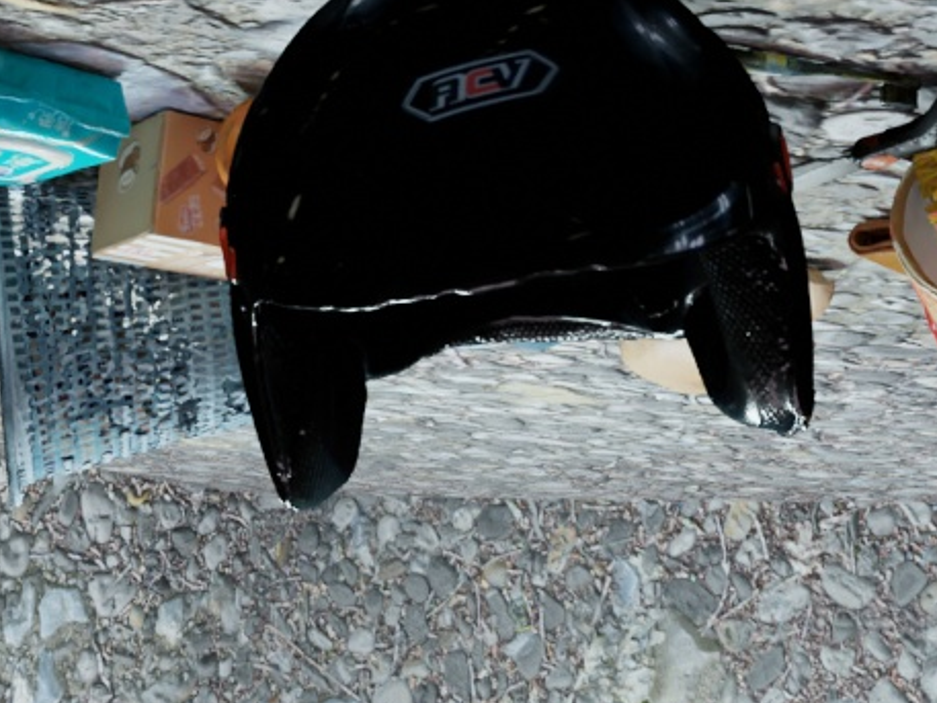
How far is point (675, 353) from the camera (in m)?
1.406
